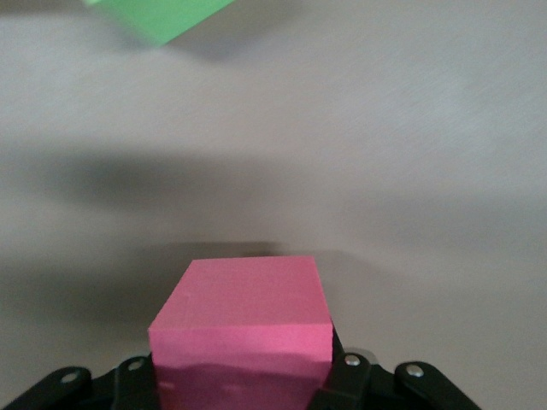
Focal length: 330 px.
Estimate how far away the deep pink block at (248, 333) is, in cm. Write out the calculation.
Real size ≈ 5.9 cm
Edges: (149, 333), (332, 333)
Size in pixels = 332 - 149 = 183 px
Distance = focal length · real size / size in pixels = 330 · 5.9 / 183 = 10.6 cm
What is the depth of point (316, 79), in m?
0.18
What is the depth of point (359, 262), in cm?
20.0
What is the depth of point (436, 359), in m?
0.21
